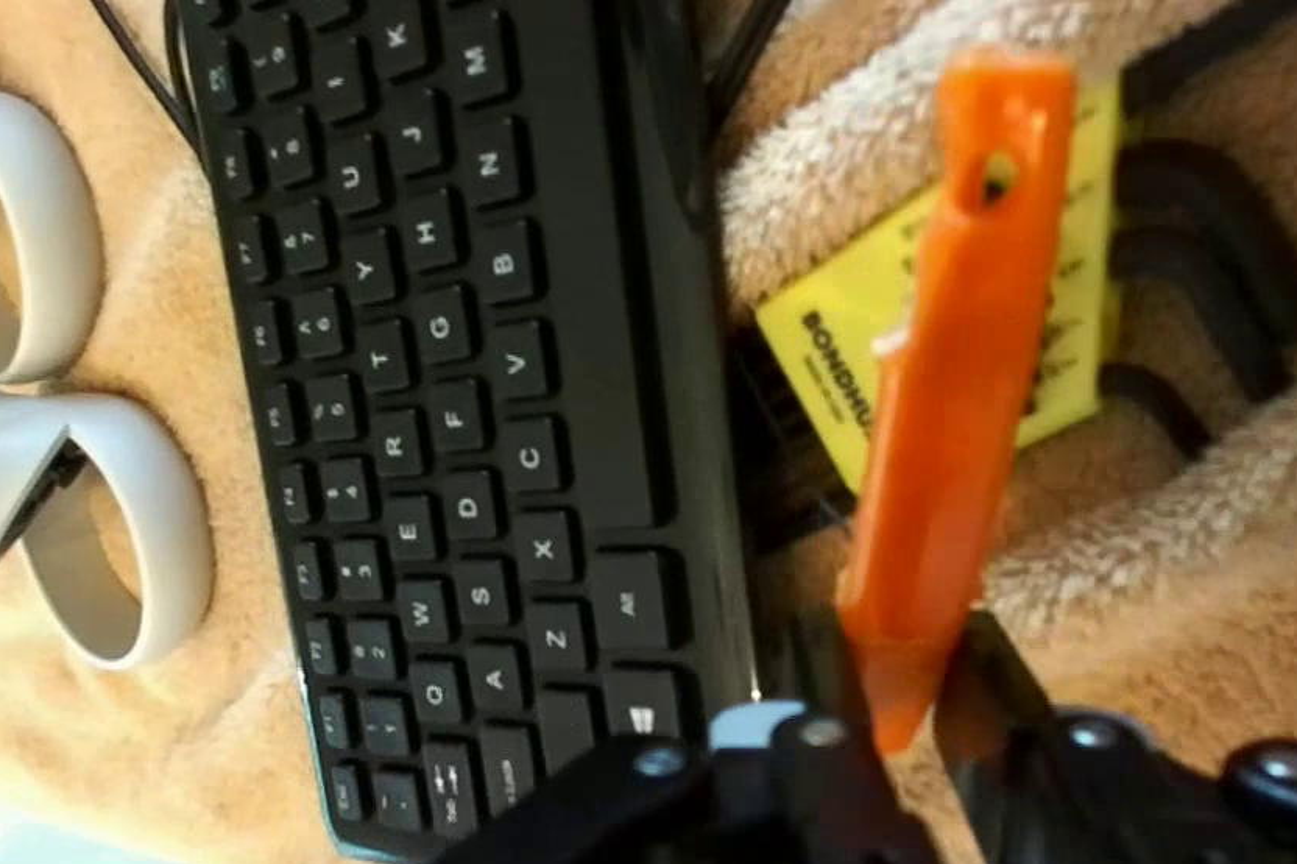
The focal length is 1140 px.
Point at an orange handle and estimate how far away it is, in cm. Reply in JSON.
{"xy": [968, 342], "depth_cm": 12.7}
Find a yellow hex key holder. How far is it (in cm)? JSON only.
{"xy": [826, 359], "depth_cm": 20.5}
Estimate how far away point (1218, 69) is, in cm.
17.2
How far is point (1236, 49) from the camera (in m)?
0.17
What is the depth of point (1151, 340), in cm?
18.7
